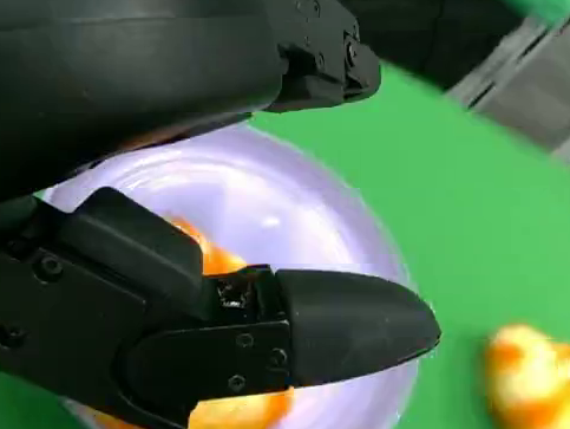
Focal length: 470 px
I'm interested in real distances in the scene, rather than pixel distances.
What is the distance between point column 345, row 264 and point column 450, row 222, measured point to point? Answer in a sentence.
It comes to 13.3 centimeters.
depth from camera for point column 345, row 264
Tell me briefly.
Estimated at 28.6 centimeters.
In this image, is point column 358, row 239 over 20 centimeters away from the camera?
Yes.
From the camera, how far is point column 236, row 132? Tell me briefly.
About 29.0 centimeters.
